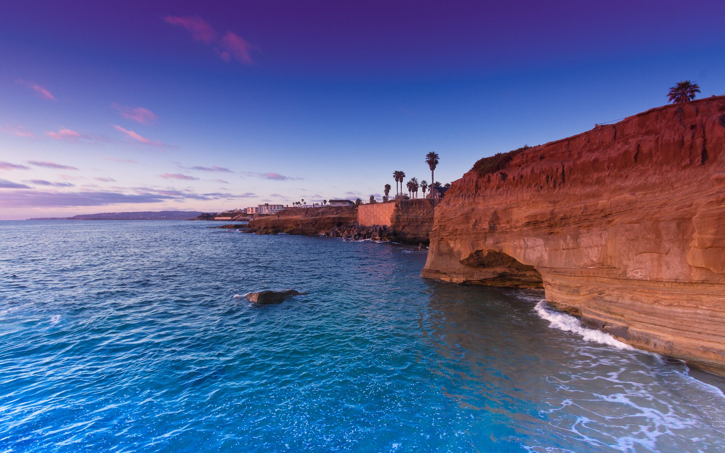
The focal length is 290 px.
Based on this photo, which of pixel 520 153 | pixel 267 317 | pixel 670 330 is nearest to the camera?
pixel 670 330

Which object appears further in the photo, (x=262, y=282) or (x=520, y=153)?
(x=262, y=282)

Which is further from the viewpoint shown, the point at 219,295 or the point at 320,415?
the point at 219,295

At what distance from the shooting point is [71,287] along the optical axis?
22609mm

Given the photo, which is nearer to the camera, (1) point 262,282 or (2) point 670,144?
(2) point 670,144

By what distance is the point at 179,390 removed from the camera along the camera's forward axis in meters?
9.07

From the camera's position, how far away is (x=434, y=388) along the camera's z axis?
29.4ft

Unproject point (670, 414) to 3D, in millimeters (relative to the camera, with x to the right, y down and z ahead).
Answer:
(7796, 4762, 7465)

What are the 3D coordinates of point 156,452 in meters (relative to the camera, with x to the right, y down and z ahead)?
(-4.65, 5.10, 6.64)

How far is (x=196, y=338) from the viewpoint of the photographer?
13008 mm

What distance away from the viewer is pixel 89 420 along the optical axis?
7.79 meters

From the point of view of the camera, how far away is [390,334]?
13.2 metres

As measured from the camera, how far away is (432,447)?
6730 mm

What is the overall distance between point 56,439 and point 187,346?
16.9 ft

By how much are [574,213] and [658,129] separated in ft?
14.2

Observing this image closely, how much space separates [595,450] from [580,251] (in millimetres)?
9264

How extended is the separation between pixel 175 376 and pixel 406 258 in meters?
29.5

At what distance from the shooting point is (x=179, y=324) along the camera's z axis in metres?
14.7

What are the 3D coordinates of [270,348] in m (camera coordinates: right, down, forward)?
(-3.77, 4.99, 12.07)

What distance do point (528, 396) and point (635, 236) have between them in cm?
767

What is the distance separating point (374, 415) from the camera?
786 centimetres

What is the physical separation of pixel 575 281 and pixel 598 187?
4.44 meters

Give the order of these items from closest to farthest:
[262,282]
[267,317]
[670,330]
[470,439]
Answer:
1. [470,439]
2. [670,330]
3. [267,317]
4. [262,282]
